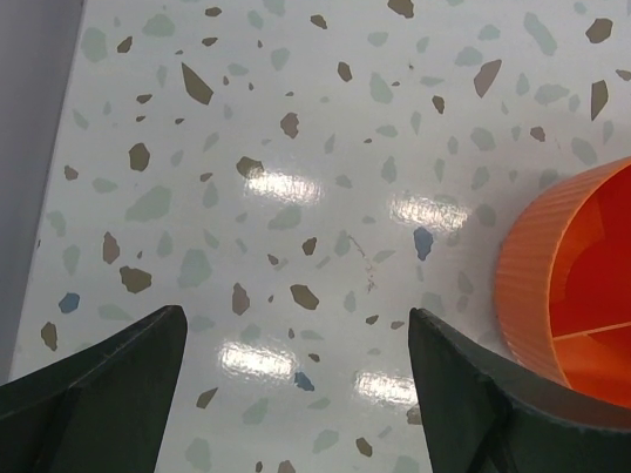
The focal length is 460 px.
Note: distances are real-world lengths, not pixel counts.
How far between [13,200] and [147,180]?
9.0cm

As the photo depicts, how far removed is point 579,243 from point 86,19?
35.1cm

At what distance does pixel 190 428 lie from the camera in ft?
0.989

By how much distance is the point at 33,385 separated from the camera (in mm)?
82

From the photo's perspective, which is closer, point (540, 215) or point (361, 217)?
point (540, 215)

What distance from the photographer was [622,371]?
10.56 inches

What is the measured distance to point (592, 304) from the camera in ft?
0.764

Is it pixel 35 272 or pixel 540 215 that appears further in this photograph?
pixel 35 272

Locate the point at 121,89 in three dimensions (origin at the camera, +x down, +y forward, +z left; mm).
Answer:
(-99, 309, 131)

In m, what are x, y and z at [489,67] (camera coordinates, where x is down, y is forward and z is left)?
(-0.111, 0.298, -0.115)

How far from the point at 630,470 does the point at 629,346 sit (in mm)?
208

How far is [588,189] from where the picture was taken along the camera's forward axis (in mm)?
200

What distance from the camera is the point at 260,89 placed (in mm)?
304

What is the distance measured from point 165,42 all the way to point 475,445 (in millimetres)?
309

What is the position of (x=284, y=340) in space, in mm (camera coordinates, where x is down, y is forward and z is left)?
(69, 300, 20)

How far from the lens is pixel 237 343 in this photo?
301 mm

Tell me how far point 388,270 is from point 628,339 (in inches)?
5.30

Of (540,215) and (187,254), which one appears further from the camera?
(187,254)

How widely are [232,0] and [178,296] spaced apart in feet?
0.660

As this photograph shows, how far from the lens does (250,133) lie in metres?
0.304

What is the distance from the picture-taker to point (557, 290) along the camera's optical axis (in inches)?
10.70
